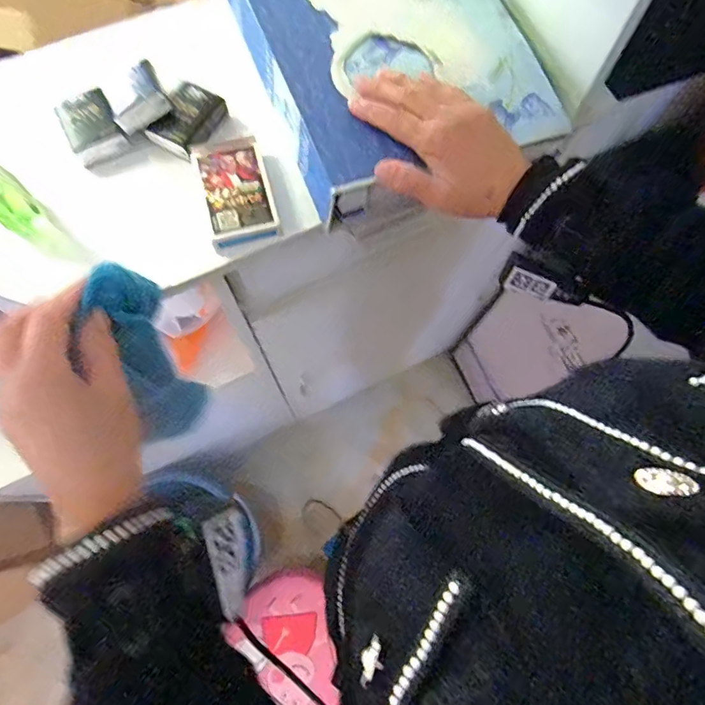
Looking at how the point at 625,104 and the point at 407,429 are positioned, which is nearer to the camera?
the point at 625,104

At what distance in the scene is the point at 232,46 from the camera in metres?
0.494

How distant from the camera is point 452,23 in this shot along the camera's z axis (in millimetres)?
436

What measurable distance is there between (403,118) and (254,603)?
3.174ft

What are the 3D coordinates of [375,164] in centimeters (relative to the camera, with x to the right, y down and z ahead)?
(1.8, -14.8, 36.9)

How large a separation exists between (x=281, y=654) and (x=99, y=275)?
0.929 m

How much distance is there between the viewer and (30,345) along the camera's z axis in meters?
0.246

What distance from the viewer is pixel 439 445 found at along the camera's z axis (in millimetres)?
394

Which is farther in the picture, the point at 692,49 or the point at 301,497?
the point at 301,497

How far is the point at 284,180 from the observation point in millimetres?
429

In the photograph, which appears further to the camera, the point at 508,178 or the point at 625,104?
the point at 625,104

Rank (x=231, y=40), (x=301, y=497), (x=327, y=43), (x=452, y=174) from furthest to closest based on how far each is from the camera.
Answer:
(x=301, y=497)
(x=231, y=40)
(x=327, y=43)
(x=452, y=174)

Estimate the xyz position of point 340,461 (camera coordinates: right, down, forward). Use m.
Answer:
(-0.034, 0.298, 1.279)

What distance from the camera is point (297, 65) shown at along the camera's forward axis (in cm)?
40.2

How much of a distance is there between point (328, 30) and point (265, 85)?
83mm

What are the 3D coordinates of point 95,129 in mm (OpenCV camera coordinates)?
(-232, -201, 421)

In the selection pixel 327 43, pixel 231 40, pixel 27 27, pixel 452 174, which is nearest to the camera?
pixel 452 174

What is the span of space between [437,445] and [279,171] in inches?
11.18

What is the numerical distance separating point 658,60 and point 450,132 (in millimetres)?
272

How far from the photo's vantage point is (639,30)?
447mm

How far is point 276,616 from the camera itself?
3.202ft

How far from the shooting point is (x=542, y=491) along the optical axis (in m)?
0.214

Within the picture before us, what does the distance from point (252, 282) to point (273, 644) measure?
79.3 centimetres
